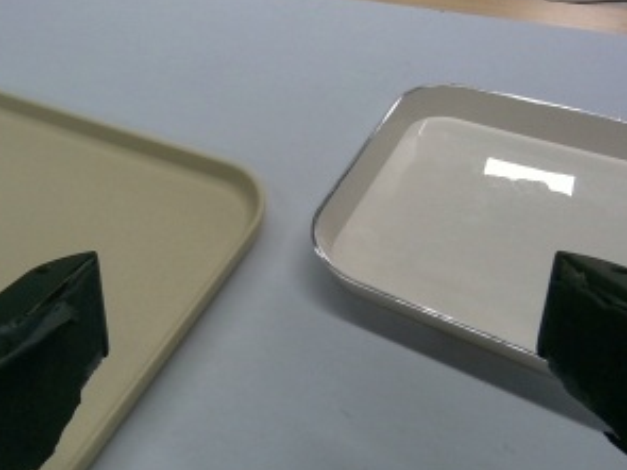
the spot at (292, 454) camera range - 15.2 centimeters
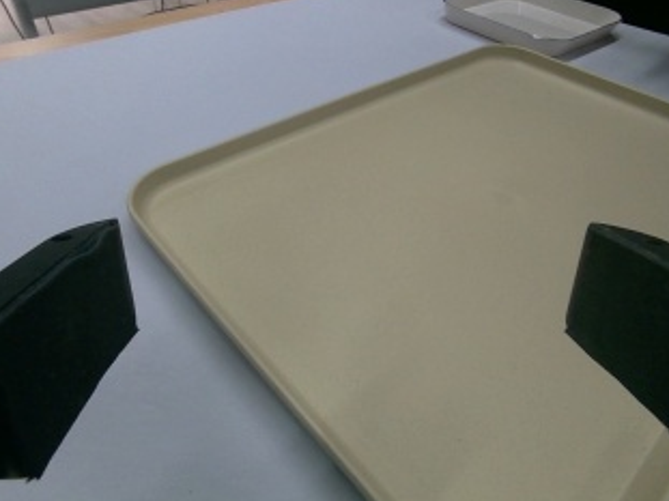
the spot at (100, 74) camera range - 37.8 centimeters
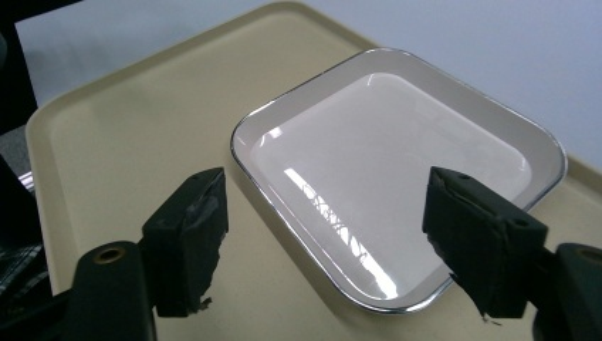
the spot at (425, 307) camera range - 14.6 centimeters
